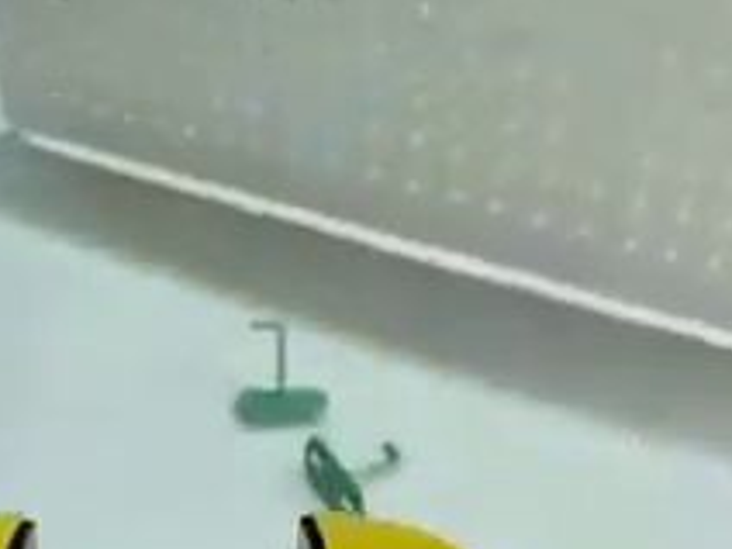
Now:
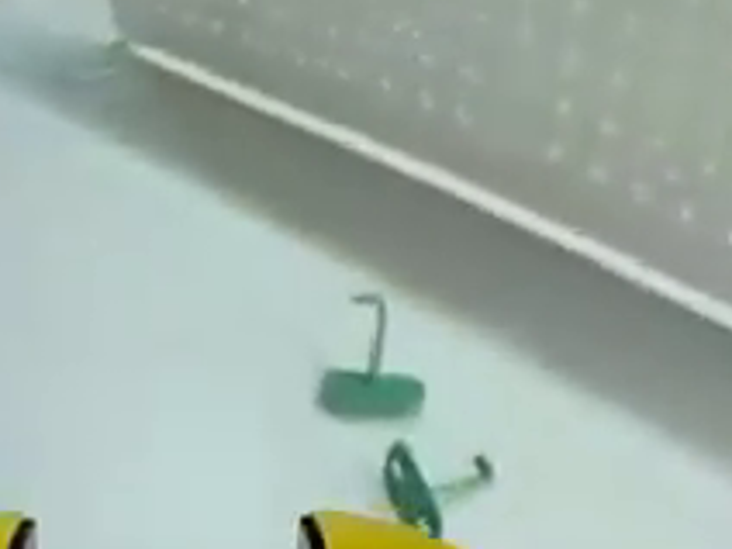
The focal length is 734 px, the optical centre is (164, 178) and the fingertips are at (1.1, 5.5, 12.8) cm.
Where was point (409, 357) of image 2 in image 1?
[309, 371]
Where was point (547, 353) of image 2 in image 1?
[430, 353]
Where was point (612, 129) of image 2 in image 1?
[462, 157]
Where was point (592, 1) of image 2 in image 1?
[434, 49]
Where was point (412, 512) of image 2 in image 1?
[334, 494]
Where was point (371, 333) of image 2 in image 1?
[273, 354]
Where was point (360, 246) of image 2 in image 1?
[251, 285]
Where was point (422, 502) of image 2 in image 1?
[343, 485]
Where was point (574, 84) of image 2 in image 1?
[425, 123]
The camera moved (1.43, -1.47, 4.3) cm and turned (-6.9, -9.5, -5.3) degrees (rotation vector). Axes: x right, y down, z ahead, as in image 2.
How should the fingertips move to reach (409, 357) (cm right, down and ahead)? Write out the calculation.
In image 1: (309, 371)
Lens distortion: large, but it has little effect on this depth
With the camera's turn undone = (309, 371) rotated by (6.9, 9.5, 5.3) degrees = (420, 304)
Shift in y = 304 - 357 = -53 px
Pixels from centre = 304 - 178 = 126 px
Depth = (focal length * move down - pixels from centre * move ahead) / shift = (734 * (-1.47) - 126 * 4.3) / (-53) = (-1078.98 - 541.8) / (-53) = -1620.78 / (-53) = 30.6 cm
Right of the camera: about 10.8 cm
Down from the camera: about 7.9 cm
From the fingertips = (right, down, depth) - fingertips = (10.8, 7.9, 30.6) - (1.1, 5.5, 12.8) = (9.7, 2.4, 17.8) cm
Would the fingertips close on that exact spot? no
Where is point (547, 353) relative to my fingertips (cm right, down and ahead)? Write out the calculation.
In image 1: (430, 353)
Lens distortion: too large to triangulate
Depth: about 28.9 cm
Right of the camera: about 17.1 cm
Down from the camera: about 7.8 cm
From the fingertips = (right, down, depth) - fingertips = (17.1, 7.8, 28.9) - (1.1, 5.5, 12.8) = (16.0, 2.3, 16.1) cm
Would the fingertips close on that exact spot? no
